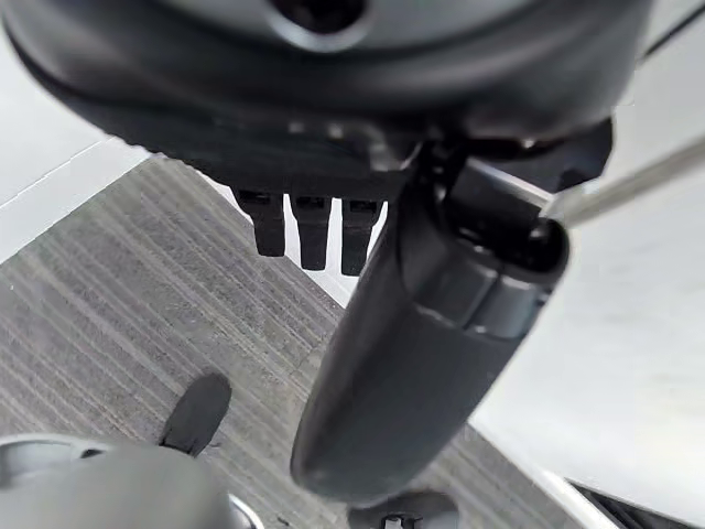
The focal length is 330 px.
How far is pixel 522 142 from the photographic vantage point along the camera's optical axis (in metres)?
0.050

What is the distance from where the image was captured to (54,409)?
1.631ft

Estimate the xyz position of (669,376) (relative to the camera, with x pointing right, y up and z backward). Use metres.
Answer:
(0.172, -0.057, -0.189)

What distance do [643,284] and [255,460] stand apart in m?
0.580

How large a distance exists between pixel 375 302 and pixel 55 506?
0.695 ft

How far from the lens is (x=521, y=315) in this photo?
0.052m

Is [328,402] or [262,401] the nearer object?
[328,402]

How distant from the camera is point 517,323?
0.053 meters

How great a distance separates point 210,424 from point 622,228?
0.595 metres

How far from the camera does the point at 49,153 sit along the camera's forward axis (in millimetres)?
467

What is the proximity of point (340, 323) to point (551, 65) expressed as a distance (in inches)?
2.29

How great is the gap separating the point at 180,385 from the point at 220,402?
0.071m

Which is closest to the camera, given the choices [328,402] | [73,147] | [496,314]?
[496,314]

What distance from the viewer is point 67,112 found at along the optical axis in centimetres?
44.7

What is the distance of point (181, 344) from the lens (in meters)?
0.556

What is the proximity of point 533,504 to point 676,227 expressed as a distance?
710 millimetres

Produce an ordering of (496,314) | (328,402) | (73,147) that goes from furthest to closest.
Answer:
(73,147)
(328,402)
(496,314)

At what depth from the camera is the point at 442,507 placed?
590mm

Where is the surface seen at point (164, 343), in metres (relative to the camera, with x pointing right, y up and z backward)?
(-0.333, -0.110, -0.551)

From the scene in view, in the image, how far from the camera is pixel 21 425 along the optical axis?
482 mm

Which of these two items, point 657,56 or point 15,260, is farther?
point 15,260

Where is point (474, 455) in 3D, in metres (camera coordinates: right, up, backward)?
(0.201, -0.337, -0.627)
